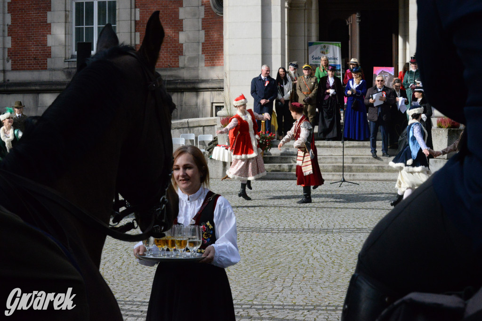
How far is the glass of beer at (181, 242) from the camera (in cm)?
324.8
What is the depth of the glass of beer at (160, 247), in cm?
332.2
